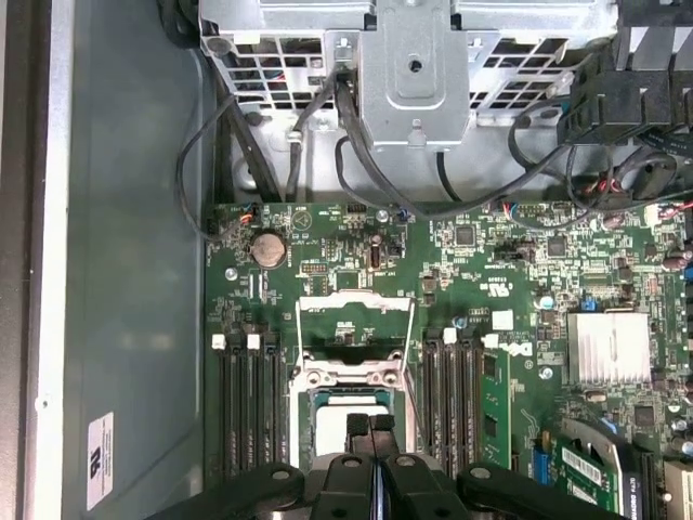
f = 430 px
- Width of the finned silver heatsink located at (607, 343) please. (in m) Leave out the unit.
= 0.047
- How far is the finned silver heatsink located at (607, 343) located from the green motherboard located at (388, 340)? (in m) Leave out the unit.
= 0.132
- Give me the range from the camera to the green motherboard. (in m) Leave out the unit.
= 0.266
